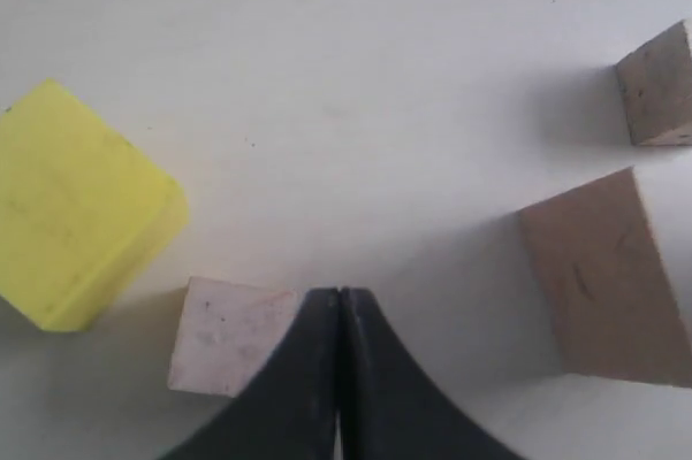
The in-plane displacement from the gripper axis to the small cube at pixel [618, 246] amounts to 0.104 m right and 0.027 m down.
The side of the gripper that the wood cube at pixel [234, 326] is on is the left.
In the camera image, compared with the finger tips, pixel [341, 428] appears lower.
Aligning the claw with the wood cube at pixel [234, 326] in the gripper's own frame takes 0.039 m left and 0.049 m down.
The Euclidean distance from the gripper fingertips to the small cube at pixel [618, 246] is 0.142 m.
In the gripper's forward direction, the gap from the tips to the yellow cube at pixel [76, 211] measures 0.064 m.
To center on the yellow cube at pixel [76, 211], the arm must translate left.
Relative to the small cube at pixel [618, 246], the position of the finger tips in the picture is lower.
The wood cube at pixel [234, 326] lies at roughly 0.205 m from the camera.
